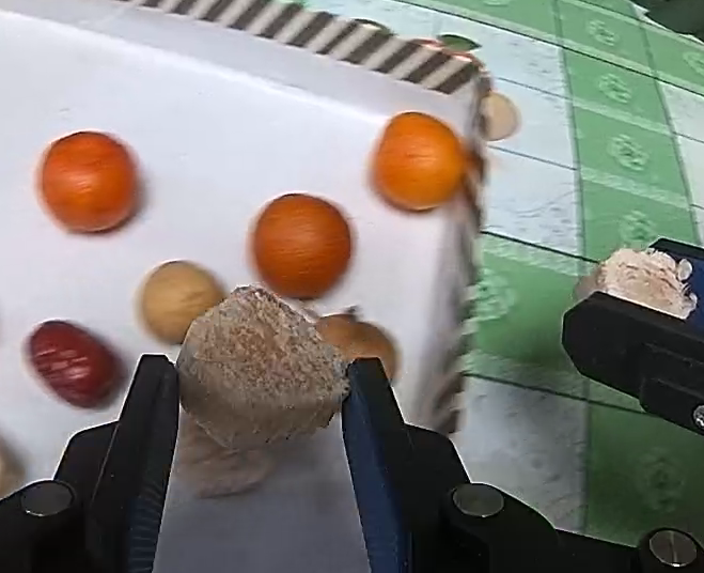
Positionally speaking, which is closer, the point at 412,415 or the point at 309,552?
the point at 309,552

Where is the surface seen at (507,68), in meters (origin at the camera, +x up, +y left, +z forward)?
(0.102, -0.077, 0.297)

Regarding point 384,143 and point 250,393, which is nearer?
point 250,393

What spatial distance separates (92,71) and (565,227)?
0.196 m

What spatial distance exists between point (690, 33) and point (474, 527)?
15.51 inches

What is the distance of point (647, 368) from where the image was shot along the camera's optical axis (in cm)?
11.7

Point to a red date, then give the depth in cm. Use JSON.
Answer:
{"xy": [72, 362], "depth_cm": 15.7}

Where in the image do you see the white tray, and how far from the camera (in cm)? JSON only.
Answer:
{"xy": [221, 20], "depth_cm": 23.6}

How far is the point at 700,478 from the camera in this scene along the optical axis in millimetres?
191

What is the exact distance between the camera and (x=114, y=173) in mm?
183

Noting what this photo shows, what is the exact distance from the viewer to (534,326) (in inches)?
8.55

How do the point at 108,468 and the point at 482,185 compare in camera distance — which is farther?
the point at 482,185

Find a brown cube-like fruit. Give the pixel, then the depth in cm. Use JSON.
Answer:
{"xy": [260, 369], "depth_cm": 11.5}

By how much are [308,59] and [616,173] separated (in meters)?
0.141

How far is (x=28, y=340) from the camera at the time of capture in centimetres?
16.0

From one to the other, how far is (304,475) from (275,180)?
10.4 centimetres

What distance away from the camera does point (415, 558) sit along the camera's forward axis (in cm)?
7.9

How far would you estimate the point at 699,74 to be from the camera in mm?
333

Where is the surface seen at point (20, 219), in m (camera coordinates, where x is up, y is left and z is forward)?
(0.020, 0.106, 0.192)

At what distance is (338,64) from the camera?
24.2 cm
